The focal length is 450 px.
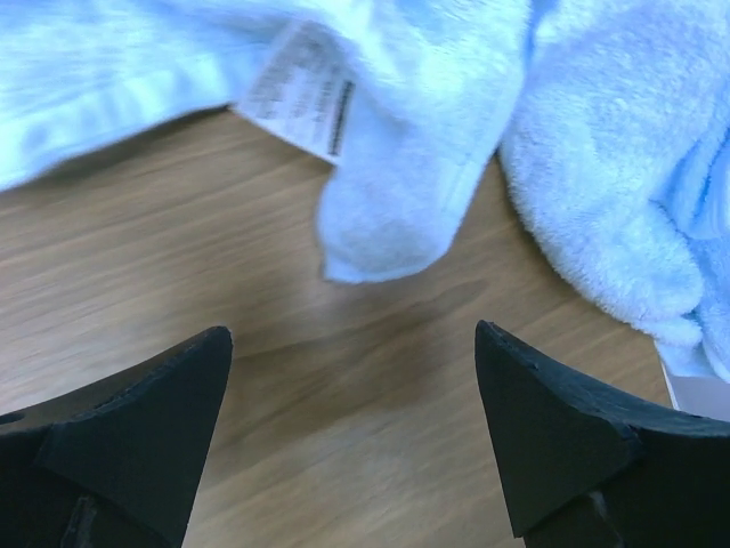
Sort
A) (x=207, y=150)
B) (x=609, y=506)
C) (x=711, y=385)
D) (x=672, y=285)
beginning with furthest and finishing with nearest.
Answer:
1. (x=711, y=385)
2. (x=672, y=285)
3. (x=207, y=150)
4. (x=609, y=506)

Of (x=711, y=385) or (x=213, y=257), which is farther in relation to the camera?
(x=711, y=385)

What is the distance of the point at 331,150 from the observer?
0.16 meters

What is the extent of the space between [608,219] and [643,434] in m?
0.14

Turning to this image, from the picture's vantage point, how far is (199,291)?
15.8 cm

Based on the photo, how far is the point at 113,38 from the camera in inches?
5.78

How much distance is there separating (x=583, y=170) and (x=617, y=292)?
0.182ft

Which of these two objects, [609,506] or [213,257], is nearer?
[609,506]

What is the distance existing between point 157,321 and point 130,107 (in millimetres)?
71

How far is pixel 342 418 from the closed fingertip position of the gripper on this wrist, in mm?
40

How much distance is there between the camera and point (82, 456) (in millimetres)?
73

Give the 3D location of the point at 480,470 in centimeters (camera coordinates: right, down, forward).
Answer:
(4.7, 7.9, 18.4)

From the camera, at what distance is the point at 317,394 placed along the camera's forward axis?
0.551 feet

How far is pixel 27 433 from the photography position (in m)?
0.06

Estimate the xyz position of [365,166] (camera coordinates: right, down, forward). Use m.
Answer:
(-0.001, -0.038, 0.156)

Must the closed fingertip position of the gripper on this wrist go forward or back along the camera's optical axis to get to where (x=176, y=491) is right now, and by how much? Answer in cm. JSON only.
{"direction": "back", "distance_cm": 4.2}

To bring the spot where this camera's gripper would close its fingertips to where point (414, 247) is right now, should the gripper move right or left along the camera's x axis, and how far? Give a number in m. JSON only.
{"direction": "right", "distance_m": 0.022}

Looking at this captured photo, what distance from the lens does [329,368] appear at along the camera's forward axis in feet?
0.56

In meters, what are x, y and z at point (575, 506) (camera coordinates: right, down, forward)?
(0.037, 0.040, 0.078)

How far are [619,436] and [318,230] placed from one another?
0.12m

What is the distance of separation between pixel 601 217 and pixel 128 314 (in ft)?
0.58

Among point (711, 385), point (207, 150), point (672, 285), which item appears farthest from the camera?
point (711, 385)

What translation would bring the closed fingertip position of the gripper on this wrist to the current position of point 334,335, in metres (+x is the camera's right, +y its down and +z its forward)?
(-0.007, 0.002, 0.021)

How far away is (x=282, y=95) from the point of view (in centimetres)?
15.2

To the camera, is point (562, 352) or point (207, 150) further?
point (562, 352)

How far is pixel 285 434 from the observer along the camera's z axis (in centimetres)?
16.5
